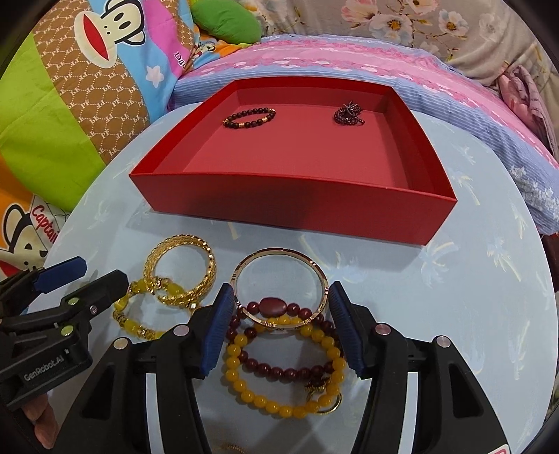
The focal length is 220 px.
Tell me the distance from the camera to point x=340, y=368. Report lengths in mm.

The camera depth at point x=340, y=368 is 95 mm.

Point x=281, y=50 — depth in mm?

Point x=281, y=50 is at a depth of 495 mm.

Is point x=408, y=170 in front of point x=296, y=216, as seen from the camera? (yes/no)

No

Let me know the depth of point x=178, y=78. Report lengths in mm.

From the viewpoint of this photo, point x=178, y=78 is 401 mm away.

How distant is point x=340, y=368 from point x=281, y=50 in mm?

The estimated distance from point x=340, y=368 to point x=281, y=50 is 764 mm.

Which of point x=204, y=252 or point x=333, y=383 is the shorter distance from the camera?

Of point x=204, y=252 and point x=333, y=383, the one in front from the camera's view is point x=333, y=383.

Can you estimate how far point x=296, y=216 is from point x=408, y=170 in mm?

Taking depth into account, point x=408, y=170 and point x=296, y=216 are 129 mm apart.

